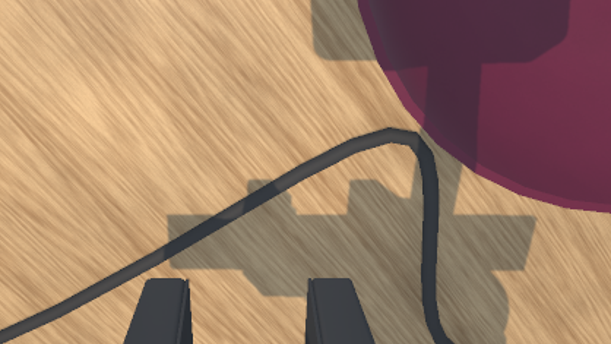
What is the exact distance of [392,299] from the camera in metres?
0.246

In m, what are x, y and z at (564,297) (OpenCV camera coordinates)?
(0.107, 0.052, 0.252)

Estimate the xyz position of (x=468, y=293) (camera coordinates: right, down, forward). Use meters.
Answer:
(0.067, 0.051, 0.247)

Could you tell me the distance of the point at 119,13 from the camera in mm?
187

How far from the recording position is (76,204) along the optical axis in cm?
21.6

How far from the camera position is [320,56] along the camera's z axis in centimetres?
19.9

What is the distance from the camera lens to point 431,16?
181 millimetres

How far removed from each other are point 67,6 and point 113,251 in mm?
100

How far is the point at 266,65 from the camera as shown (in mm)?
199

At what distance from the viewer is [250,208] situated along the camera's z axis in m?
0.216

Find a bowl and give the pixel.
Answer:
(547, 32)

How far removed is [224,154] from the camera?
0.212 meters
